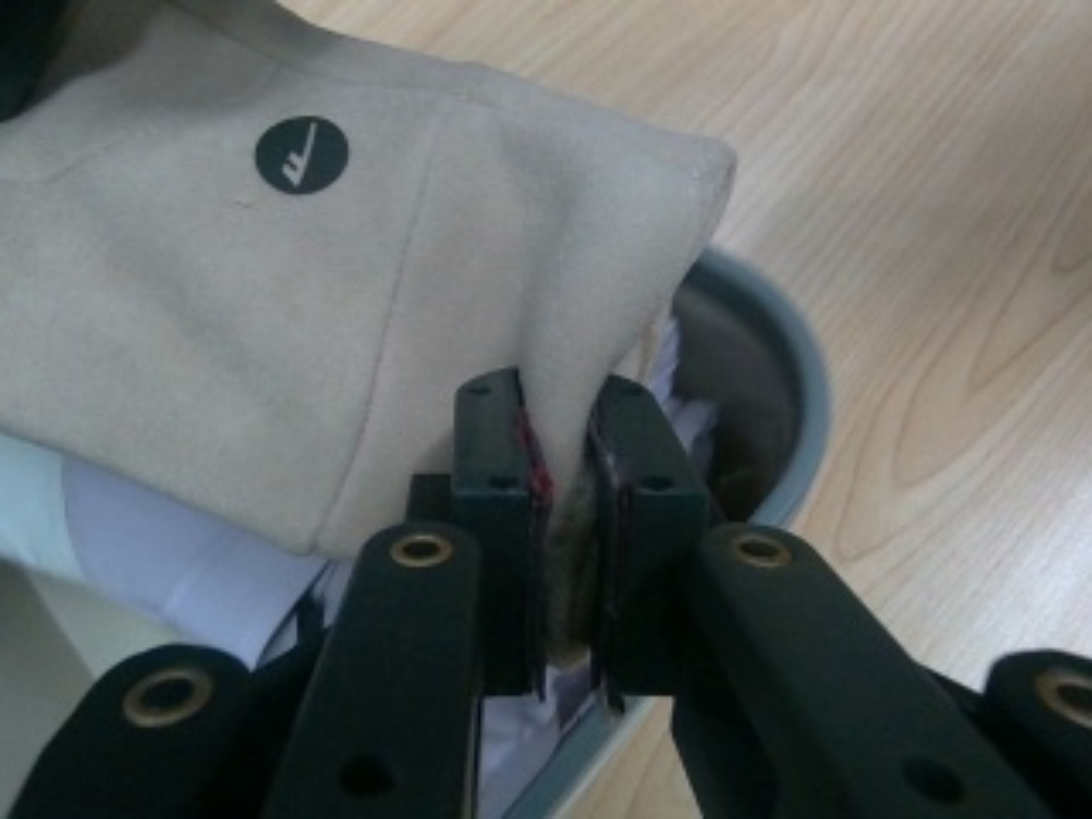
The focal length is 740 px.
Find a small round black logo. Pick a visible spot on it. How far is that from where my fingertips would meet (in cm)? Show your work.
Where the fingertips would meet: at (541, 459), depth ≈ 11.4 cm
Small round black logo: at (305, 145), depth ≈ 13.0 cm
Ahead = object depth − fingertip depth = 13.0 − 11.4 = 1.6 cm
Right of the fingertips ≈ -4.0 cm
Down from the fingertips ≈ -5.4 cm
Straight-line distance = √(ahead² + right² + down²) = √(1.6² + (-4.0)² + (-5.4)²) = 6.9 cm
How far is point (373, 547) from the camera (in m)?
0.072
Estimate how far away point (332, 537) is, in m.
0.102
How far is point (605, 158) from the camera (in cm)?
11.2
